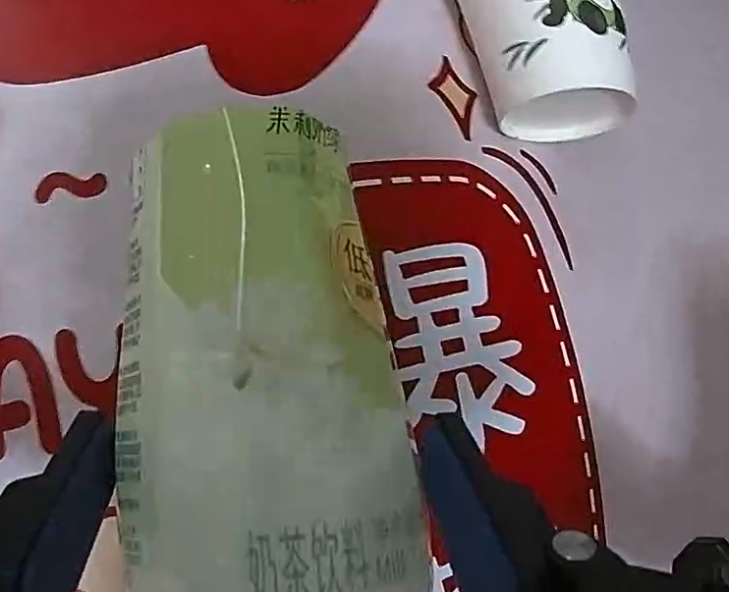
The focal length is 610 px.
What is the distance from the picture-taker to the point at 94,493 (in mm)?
95

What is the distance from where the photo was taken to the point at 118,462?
4.14 inches

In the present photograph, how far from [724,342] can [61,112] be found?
28.4cm

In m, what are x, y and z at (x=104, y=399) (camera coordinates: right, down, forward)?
(-0.066, 0.027, 0.143)

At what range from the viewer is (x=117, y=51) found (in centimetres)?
16.7

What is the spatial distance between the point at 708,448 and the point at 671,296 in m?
0.07

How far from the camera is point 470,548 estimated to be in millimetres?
91

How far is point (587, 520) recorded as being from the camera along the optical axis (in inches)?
7.60

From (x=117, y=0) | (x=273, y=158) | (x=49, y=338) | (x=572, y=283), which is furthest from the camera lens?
(x=572, y=283)

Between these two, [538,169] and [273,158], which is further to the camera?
[538,169]

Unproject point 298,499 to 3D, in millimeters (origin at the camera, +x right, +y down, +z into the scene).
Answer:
(-10, 32, 92)

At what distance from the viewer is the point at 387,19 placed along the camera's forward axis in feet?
0.69

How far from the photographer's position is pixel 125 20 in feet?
0.56

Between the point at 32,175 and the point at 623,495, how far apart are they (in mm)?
225

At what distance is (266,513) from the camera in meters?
0.09

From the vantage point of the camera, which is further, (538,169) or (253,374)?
(538,169)

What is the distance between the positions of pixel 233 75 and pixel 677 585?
7.03 inches

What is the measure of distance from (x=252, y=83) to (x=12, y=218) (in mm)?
86

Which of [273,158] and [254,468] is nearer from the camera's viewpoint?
[254,468]

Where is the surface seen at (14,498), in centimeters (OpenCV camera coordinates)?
(-5.2, 3.2, 7.7)

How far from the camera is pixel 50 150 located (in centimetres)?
15.2

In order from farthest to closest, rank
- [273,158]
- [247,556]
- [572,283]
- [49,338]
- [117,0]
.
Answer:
[572,283]
[117,0]
[49,338]
[273,158]
[247,556]

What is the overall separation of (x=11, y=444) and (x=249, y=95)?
0.12m
